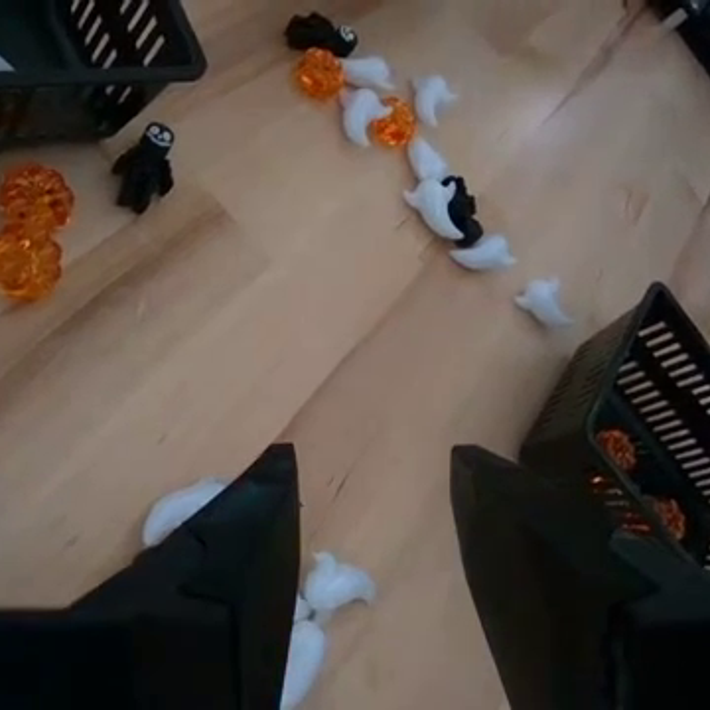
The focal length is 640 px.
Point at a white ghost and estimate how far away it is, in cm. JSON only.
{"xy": [430, 198], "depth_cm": 30.5}
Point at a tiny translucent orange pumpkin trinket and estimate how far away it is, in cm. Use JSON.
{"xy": [320, 75], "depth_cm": 29.4}
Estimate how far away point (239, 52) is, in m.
0.281
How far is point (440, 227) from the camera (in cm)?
30.7
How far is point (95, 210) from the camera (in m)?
0.224
